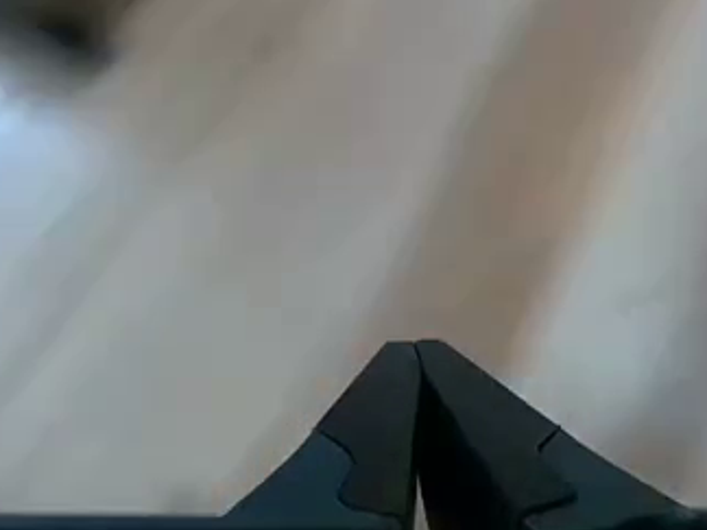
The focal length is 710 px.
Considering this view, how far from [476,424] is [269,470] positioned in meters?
0.10

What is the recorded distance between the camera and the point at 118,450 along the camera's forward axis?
0.17 metres

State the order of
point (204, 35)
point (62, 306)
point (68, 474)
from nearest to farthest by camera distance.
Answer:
point (68, 474)
point (62, 306)
point (204, 35)

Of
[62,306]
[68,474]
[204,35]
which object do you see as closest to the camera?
[68,474]

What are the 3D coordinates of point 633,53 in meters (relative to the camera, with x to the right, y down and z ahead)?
(0.078, -0.059, 0.196)

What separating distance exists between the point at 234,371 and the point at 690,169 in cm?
12.5

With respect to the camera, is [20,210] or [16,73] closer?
[20,210]

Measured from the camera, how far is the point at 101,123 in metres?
0.21

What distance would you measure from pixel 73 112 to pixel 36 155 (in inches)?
0.70

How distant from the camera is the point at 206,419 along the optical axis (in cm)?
16.8

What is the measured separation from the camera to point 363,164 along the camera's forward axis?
193 millimetres

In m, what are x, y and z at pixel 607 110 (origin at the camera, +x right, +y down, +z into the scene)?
(0.068, -0.042, 0.189)

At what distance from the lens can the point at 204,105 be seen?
21.1 centimetres

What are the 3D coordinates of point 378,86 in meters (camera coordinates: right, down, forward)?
(0.007, -0.052, 0.204)

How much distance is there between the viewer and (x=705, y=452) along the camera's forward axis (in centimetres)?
14.8

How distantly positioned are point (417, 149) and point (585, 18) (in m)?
0.07

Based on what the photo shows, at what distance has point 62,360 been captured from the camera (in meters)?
0.18

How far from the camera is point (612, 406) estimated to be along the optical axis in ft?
0.51

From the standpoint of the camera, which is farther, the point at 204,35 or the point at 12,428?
the point at 204,35

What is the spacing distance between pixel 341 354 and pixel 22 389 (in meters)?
0.08

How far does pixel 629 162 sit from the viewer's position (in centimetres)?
18.1

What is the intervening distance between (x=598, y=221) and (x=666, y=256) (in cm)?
1.8
